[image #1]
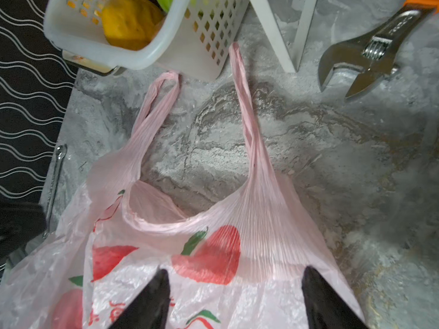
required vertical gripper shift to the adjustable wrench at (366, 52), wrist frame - 93 mm up
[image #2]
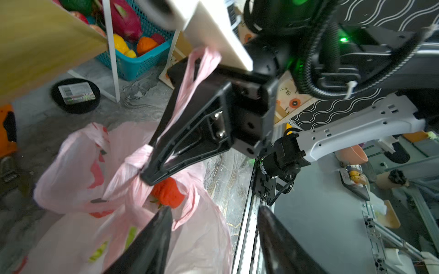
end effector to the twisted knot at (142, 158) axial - 26 mm
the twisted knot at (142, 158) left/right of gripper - left
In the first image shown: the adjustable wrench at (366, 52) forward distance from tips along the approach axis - 124 mm
